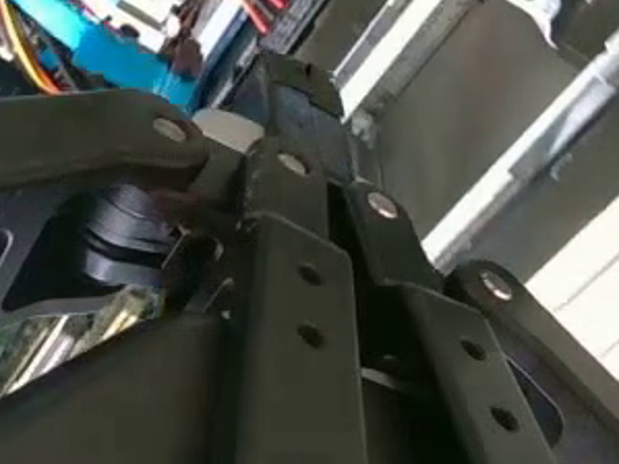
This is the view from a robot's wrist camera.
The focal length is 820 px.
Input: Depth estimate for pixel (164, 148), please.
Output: 11.5 cm
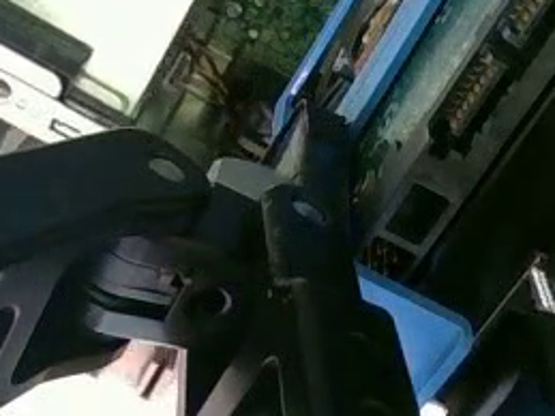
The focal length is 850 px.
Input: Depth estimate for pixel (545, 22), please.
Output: 12.3 cm
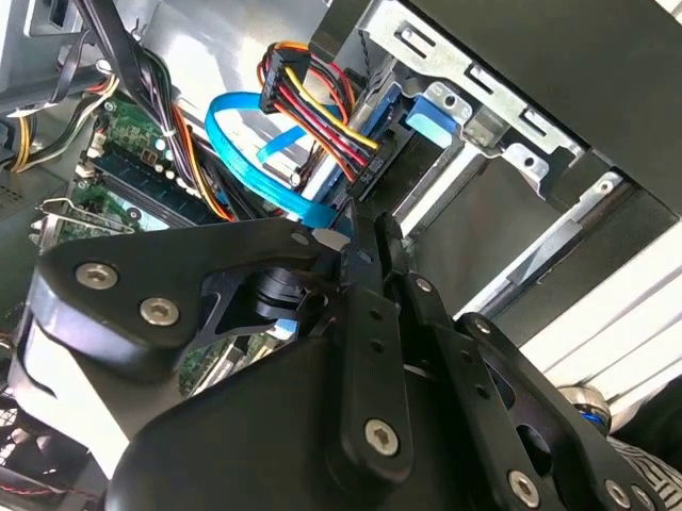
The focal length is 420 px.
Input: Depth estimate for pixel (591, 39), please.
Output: 11.5 cm
